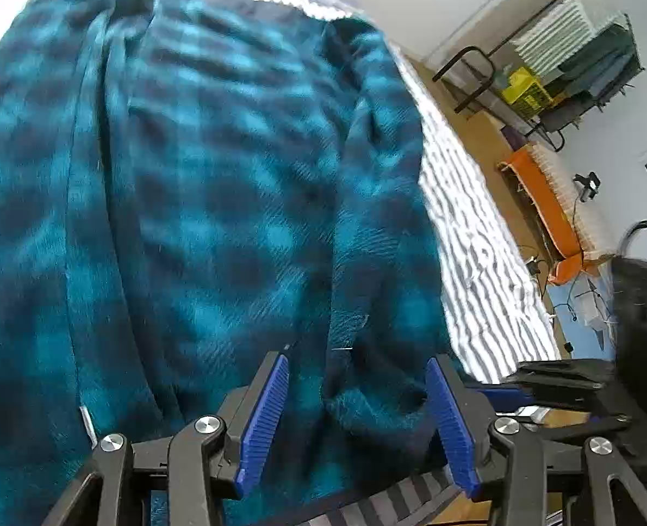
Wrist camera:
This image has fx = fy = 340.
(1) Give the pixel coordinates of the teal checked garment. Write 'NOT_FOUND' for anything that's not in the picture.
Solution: (201, 193)
